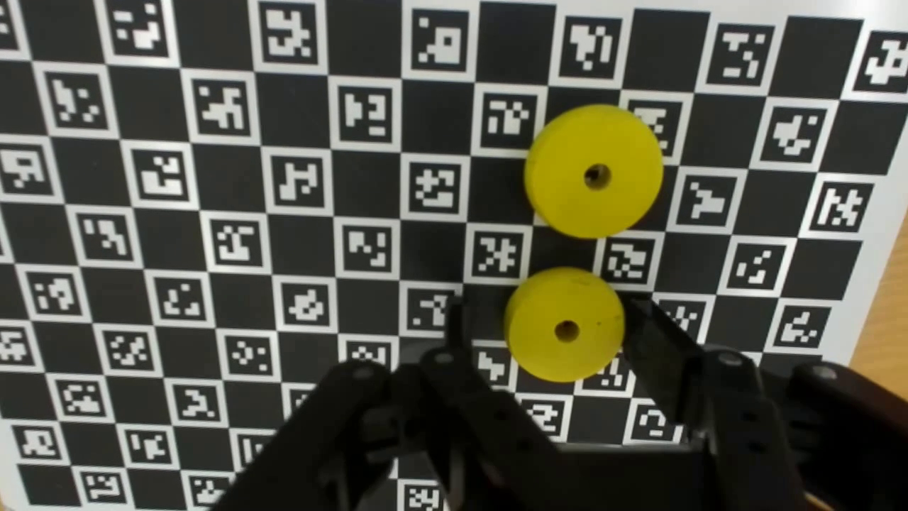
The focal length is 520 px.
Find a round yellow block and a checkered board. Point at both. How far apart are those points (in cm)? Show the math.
Round yellow block: pixel (565, 311), depth ≈ 15.5 cm
Checkered board: pixel (263, 150), depth ≈ 14.9 cm
Gap in the image plane ≈ 9.9 cm
Depth gap = 15.5 − 14.9 = 0.6 cm
Straight-line distance = √(gap in the image plane² + depth gap²) = √(9.9² + 0.6²) = 9.9 cm
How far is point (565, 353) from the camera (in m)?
0.160
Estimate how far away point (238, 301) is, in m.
0.166
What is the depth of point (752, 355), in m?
0.171
